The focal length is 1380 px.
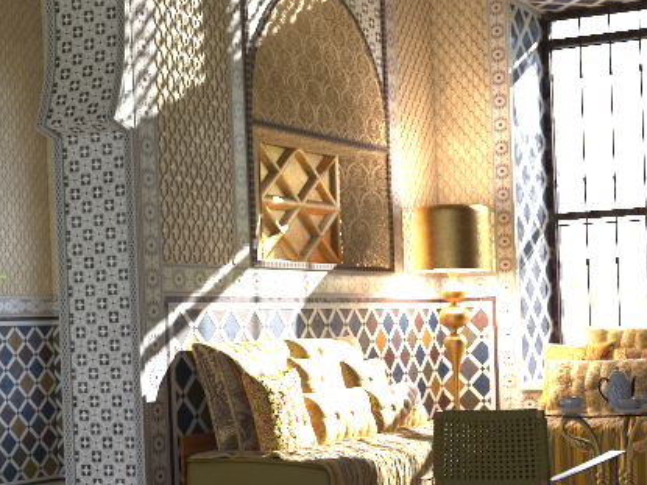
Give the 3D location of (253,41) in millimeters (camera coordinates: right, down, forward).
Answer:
(-550, -1620, 11490)

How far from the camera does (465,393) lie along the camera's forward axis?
1408 cm

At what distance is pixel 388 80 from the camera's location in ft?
44.4

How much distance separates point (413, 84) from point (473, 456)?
24.5 ft

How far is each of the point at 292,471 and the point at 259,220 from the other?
109 inches

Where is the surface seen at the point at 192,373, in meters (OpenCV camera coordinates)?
(-0.97, 0.98, 10.46)

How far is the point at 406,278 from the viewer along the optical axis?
1359 cm

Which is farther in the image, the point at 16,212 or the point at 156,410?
the point at 16,212

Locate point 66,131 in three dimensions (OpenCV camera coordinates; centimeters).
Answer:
(-181, -77, 1021)

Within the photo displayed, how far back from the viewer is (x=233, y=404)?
10191 millimetres

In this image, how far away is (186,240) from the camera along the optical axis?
1051 centimetres

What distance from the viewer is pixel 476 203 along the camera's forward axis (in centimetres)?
1410

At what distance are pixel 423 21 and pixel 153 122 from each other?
4805mm

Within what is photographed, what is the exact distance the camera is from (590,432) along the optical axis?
32.6 feet

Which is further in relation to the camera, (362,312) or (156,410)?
(362,312)

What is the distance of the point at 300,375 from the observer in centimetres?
1085

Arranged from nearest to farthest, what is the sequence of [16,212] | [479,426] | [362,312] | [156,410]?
[479,426]
[156,410]
[362,312]
[16,212]

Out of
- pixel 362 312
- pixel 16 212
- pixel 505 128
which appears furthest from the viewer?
pixel 16 212

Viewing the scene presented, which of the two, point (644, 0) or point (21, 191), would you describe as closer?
point (644, 0)

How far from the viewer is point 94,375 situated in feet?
33.1

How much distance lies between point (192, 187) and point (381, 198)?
10.2ft

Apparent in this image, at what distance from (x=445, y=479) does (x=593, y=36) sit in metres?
8.47

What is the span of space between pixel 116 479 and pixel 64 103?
2.68 metres
